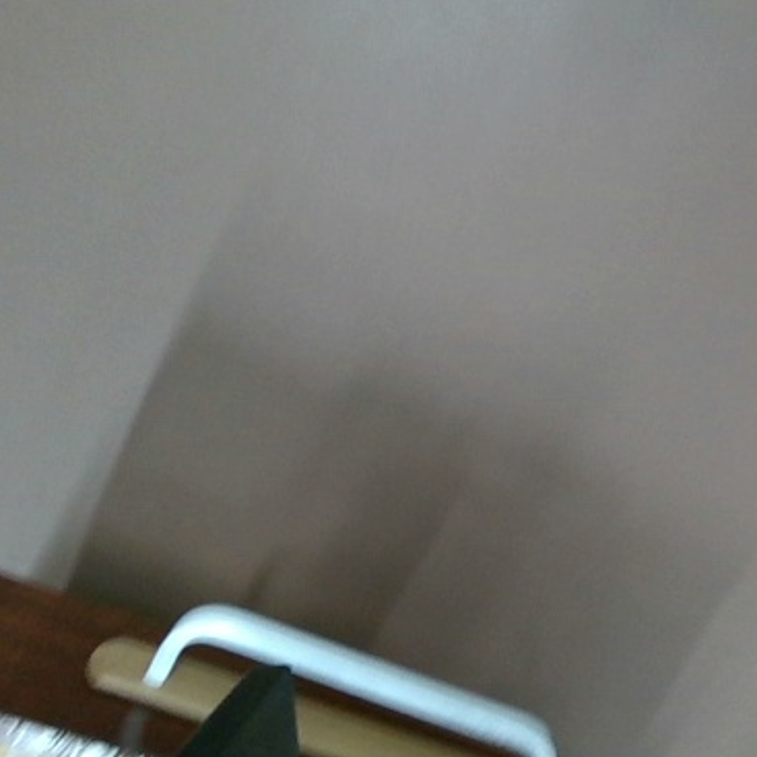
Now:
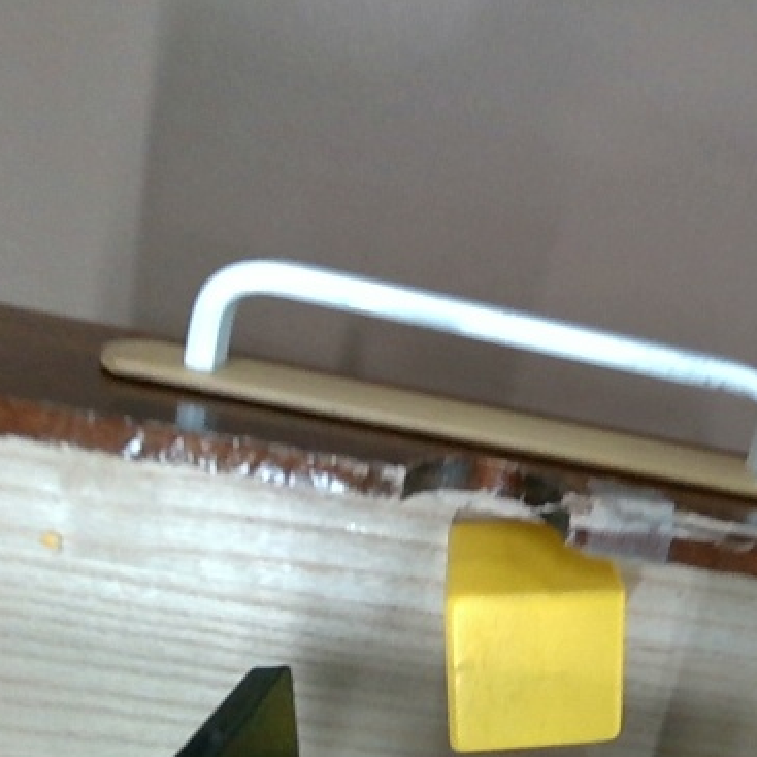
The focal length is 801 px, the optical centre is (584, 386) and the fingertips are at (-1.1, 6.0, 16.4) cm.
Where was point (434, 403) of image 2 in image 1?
[313, 713]
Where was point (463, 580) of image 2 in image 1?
out of view
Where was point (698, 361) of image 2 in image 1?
[494, 721]
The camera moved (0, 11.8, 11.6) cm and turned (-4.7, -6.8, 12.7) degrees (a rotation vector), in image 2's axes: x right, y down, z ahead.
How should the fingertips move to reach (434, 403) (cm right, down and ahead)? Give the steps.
Match in image 1: (313, 713)
Lens distortion: small
Corrected for the turn = (313, 713) rotated by (4.7, 6.8, -12.7) degrees = (487, 670)
Parallax in y = 670 - 403 = 267 px
Pixels from centre = 670 - 386 = 284 px
Depth = (focal length × move down - pixels from centre × move ahead) / parallax = (801 × 11.8 - 284 × 11.6) / 267 = (9451.8 - 3294.4) / 267 = 6157.4 / 267 = 23.1 cm
Right of the camera = (x - centre x) × depth / focal length = (434 - 584) × 23.1 / 801 = -4.3 cm
Down from the camera = (y - centre y) × depth / focal length = (403 - 386) × 23.1 / 801 = 0.5 cm
Offset = (right, down, depth) - fingertips = (-4.3, 0.5, 23.1) - (-1.1, 6.0, 16.4) = (-3.2, -5.5, 6.7) cm
Is that point where the fingertips would close? no
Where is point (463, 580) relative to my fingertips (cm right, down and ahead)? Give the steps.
Match in image 1: out of view, so can't triangulate
Estimated depth ≈ 21.6 cm
Right of the camera = (x - centre x) × depth / focal length = (463 - 584) × 21.6 / 801 = -3.3 cm
Down from the camera = (y - centre y) × depth / focal length = (580 - 386) × 21.6 / 801 = 5.2 cm
Offset = (right, down, depth) - fingertips = (-3.3, 5.2, 21.6) - (-1.1, 6.0, 16.4) = (-2.2, -0.8, 5.2) cm
Is that point where the fingertips would close? no
